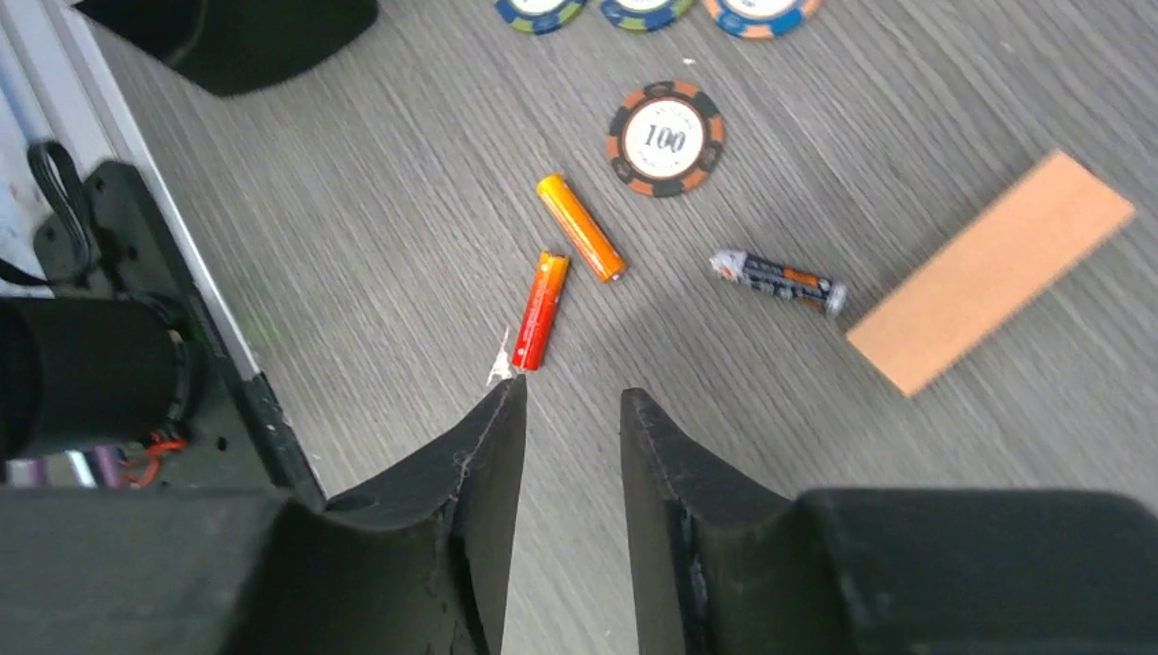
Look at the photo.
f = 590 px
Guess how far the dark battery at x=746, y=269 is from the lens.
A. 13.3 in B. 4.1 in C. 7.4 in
C. 7.4 in
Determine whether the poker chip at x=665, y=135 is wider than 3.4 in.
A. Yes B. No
B. No
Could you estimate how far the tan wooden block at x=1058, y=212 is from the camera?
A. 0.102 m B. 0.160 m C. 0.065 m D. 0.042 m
B. 0.160 m
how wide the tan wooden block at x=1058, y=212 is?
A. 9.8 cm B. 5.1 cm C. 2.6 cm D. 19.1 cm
C. 2.6 cm
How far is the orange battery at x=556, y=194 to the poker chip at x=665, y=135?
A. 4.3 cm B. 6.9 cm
A. 4.3 cm
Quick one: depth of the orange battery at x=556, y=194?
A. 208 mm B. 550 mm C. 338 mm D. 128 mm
A. 208 mm
